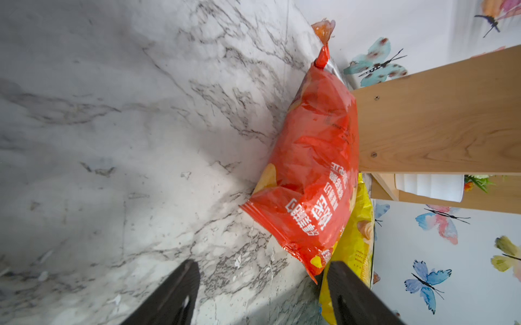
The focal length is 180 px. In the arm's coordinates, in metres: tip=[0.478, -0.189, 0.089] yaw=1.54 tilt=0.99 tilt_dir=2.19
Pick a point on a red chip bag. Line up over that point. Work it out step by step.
Red chip bag: pixel (301, 203)
Where the gripper would land: (193, 240)
Gap right in the image: about 0.043 m
Gap up in the image: about 0.026 m
Image right, in the arm's axes = (cos(yaw), sin(yaw)) = (cos(1.54), sin(1.54)) = (0.031, 1.000)
Image up, in the arm's axes = (-sin(yaw), cos(yaw)) = (-1.000, 0.031)
Move = gap right * image right + gap up * image up = 0.043 * (0.031, 1.000) + 0.026 * (-1.000, 0.031) = (-0.025, 0.044) m
Goal = tip + move = (0.478, -0.189) + (-0.025, 0.044) = (0.453, -0.145) m
Distance to move = sqrt((-0.025)^2 + 0.044^2) = 0.051 m
Lined up before the move (within 0.02 m)? 0.051 >= 0.02, so no
